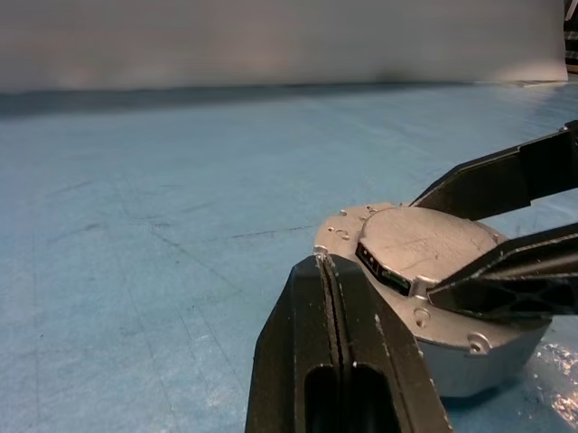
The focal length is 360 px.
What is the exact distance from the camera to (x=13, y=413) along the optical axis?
111 mm

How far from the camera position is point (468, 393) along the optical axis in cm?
11.4

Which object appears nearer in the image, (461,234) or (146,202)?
(461,234)

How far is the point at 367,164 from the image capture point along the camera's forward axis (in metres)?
0.323

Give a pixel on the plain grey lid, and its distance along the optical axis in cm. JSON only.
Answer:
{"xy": [424, 245], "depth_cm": 13.4}

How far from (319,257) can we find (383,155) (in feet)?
0.900

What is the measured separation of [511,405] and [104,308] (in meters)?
0.166

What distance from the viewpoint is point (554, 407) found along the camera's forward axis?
0.128 m

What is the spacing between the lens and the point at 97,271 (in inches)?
6.79

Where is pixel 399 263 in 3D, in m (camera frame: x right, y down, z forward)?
(0.037, 0.015, 0.119)

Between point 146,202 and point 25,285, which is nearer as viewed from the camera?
point 25,285

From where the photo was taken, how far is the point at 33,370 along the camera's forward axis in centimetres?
12.4

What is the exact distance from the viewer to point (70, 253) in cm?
18.3

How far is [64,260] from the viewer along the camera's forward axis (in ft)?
0.585

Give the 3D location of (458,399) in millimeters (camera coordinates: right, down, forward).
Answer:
(62, 66, 129)

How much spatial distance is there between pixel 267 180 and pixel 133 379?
179 millimetres

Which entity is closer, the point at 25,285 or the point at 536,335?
the point at 536,335

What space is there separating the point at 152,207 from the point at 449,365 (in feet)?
0.629

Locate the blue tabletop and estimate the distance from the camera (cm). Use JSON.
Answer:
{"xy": [163, 225], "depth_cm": 21.2}

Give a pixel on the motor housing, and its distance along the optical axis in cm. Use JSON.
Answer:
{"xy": [434, 308], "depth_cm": 11.0}
